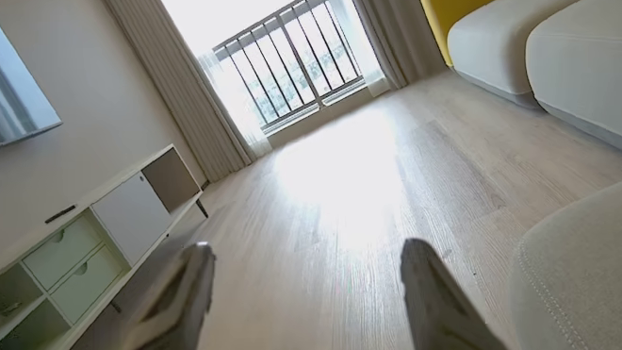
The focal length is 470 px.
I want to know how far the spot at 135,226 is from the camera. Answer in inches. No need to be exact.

77 inches

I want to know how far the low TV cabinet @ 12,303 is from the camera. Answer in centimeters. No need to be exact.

142 centimeters

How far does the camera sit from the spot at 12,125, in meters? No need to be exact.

2.01 meters

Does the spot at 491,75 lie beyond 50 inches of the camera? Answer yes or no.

yes

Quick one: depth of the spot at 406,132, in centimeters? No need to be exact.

224 centimeters

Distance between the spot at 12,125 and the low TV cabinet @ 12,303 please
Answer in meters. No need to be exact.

0.93 meters

